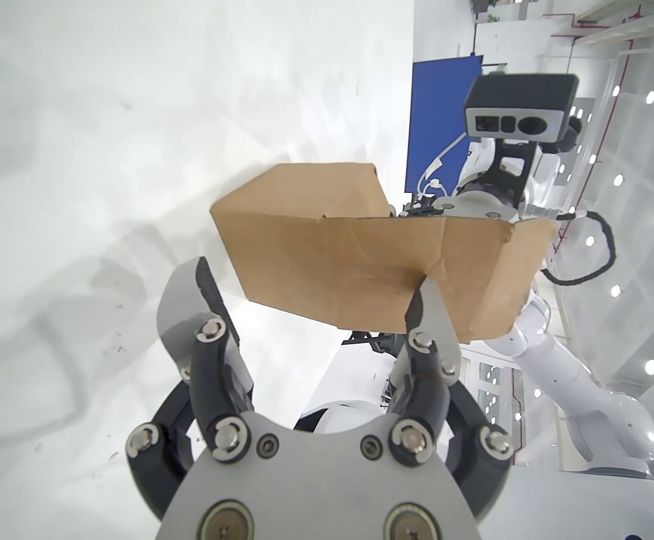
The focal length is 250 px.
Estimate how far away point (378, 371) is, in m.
4.479
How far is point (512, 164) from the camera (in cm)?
22.8
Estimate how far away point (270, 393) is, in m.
0.260
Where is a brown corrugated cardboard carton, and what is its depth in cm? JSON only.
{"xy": [314, 244], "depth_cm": 13.2}
